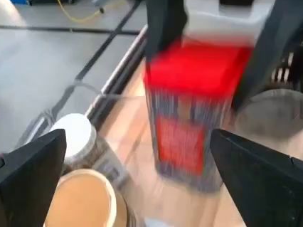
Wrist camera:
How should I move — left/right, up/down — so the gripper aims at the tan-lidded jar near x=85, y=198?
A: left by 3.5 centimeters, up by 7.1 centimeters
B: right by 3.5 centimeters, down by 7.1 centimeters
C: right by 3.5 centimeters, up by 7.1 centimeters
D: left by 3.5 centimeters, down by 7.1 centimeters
D

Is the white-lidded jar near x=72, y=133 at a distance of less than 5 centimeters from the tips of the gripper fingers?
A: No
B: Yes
A

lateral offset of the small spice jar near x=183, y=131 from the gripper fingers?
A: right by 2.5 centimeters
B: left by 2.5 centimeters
A

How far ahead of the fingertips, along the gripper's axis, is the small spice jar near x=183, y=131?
1.8 centimeters.

